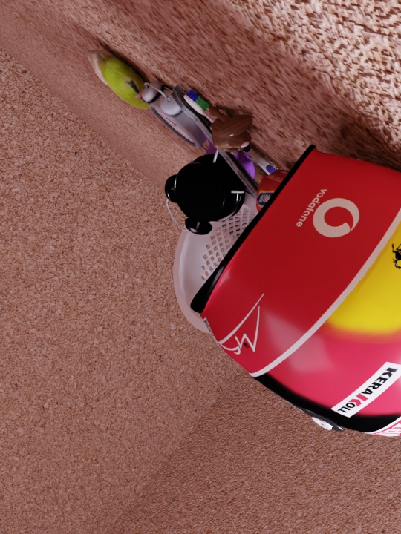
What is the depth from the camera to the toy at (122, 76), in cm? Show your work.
Edge pixels: (89, 52), (148, 107)
Real size across the view: about 11.9 cm
Apparent size = sqrt((148 - 89)^2 + (107 - 52)^2) = 81 px
Focal length: about 680 px
Distance from the camera = focal length * real size / apparent size = 680 * 11.9 / 81 = 99.9 cm
